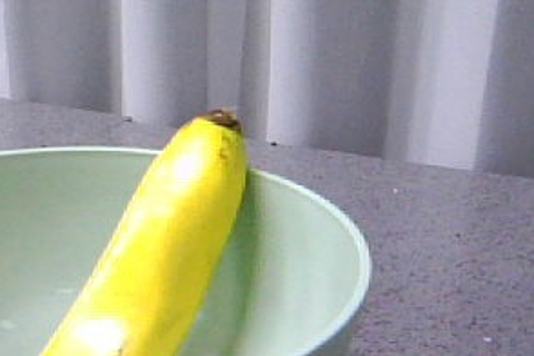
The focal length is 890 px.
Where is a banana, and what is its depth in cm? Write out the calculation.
Location: (111, 347)
Edges: (100, 256), (195, 316)
Apparent size = √((195 - 100)² + (316 - 256)²) = 112 px
True size ≈ 4.2 cm
Depth = focal length × true size / apparent size = 890 × 4.2 / 112 = 33.4 cm
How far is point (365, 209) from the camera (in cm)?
57.9
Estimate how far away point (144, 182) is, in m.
0.342
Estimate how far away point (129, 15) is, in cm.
72.7
